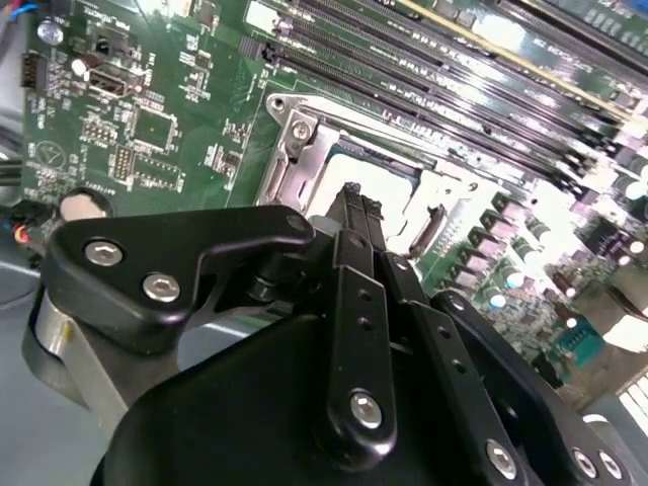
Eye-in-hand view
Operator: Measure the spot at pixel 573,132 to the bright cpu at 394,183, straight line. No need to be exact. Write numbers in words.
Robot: Seventy-eight millimetres
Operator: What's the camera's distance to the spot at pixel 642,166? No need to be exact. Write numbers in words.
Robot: One hundred seventy-three millimetres
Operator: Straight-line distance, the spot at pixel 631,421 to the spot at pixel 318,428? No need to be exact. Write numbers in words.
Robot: Two hundred eleven millimetres
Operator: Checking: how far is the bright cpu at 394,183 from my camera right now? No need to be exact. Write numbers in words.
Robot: One hundred seventy-four millimetres
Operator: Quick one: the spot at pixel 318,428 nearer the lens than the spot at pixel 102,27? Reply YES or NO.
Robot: YES
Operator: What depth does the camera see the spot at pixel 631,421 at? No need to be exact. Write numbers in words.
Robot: One hundred ninety-five millimetres
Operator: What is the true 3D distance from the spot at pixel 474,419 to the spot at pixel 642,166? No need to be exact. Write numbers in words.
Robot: One hundred sixty-six millimetres
